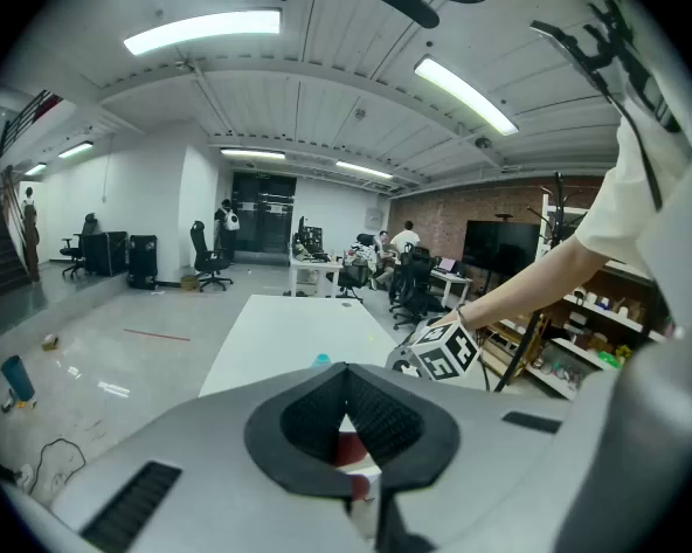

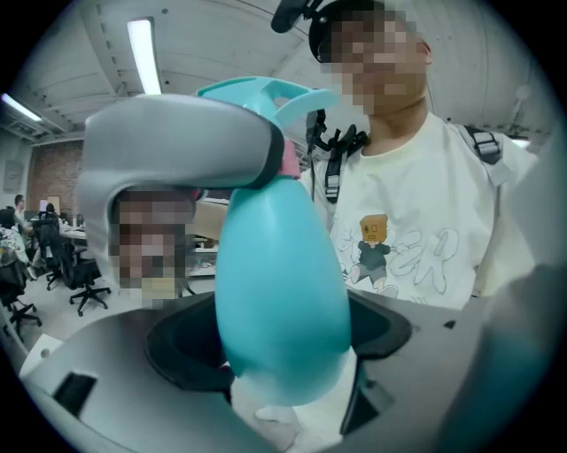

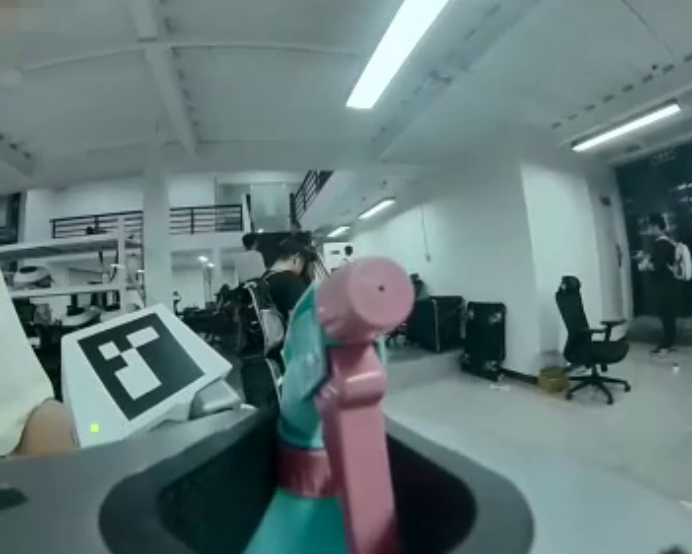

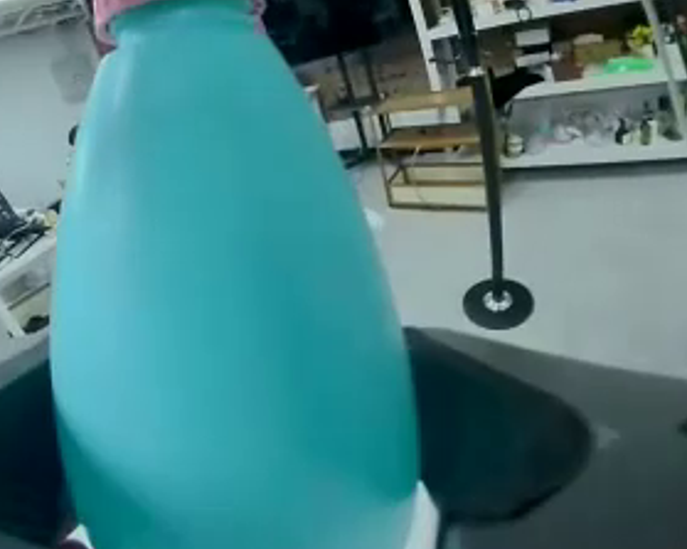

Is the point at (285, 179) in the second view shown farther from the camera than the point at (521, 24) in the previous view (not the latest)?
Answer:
Nope
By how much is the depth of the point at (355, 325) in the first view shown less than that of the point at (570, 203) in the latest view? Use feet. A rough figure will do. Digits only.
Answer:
5
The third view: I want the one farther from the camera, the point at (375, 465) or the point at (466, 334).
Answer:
point at (466, 334)
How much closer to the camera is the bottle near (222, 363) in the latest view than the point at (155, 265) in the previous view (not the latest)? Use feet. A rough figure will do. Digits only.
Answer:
9
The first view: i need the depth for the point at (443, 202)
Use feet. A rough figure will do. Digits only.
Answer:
12
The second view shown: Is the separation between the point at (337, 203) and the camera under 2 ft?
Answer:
Yep
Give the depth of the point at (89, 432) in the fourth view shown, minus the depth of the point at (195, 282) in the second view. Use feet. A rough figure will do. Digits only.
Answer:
-7
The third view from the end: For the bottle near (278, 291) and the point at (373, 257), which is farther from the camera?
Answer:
point at (373, 257)
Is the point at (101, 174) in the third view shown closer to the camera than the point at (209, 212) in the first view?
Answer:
Yep
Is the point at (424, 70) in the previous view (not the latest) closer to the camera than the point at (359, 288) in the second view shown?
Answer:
Nope
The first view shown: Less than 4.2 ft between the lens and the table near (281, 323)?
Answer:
Yep
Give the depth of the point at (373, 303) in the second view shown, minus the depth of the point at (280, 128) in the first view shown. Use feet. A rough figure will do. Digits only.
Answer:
-8
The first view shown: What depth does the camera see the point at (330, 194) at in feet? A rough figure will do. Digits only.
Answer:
17
